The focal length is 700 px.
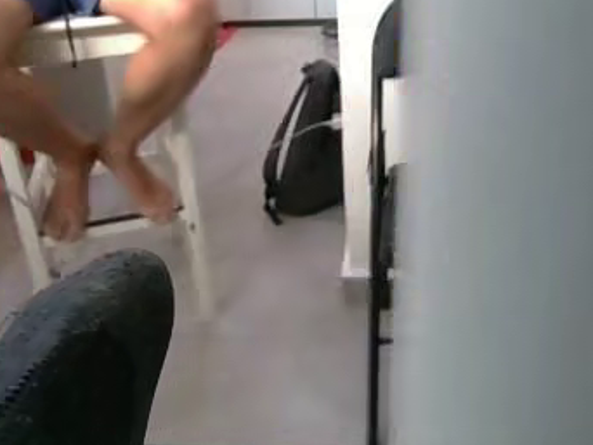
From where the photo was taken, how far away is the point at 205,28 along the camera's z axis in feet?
3.630

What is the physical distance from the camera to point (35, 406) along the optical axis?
0.071 metres

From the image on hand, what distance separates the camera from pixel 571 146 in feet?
0.170

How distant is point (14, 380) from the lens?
0.236 feet

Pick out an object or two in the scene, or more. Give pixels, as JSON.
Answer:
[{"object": "backpack", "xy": [304, 153]}]

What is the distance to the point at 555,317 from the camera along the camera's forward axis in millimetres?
54

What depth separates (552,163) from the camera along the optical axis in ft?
0.173

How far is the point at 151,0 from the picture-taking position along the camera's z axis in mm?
1071

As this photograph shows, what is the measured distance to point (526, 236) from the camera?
0.054 metres
